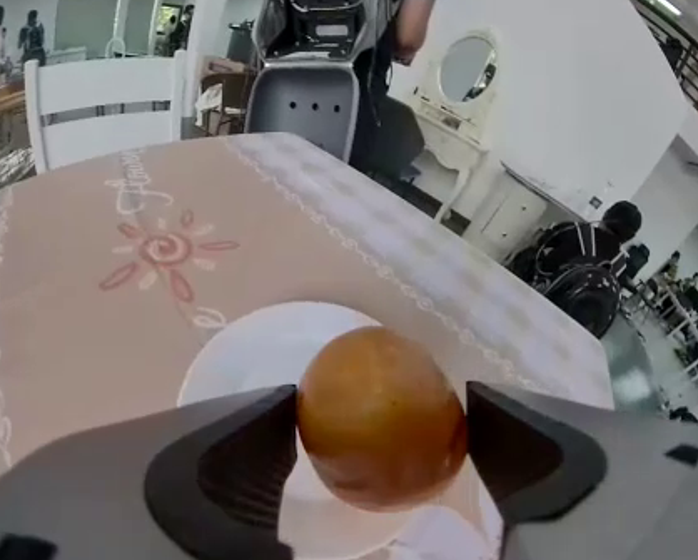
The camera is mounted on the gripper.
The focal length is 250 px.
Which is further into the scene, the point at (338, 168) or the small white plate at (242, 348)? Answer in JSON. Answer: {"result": "point at (338, 168)"}
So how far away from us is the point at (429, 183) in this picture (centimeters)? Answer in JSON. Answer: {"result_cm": 211.0}
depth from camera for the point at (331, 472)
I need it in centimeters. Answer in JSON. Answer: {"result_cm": 7.0}
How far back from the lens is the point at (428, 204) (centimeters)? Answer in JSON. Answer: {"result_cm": 220.5}
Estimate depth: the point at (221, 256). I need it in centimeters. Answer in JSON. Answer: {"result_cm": 21.7}
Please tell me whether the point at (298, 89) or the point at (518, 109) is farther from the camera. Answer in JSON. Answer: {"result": "point at (518, 109)"}
